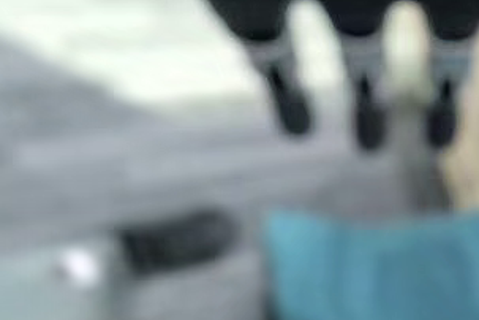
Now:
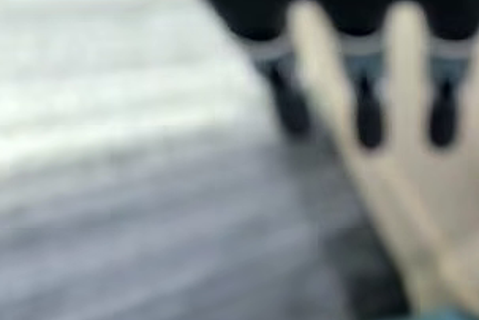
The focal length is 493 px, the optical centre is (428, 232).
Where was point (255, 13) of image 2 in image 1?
on the gripper
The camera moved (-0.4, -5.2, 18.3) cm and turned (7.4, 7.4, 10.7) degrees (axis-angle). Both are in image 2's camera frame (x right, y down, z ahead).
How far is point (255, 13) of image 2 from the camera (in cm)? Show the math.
Same point in image 1: it moves with the camera, so can't triangulate
Depth: about 10.2 cm
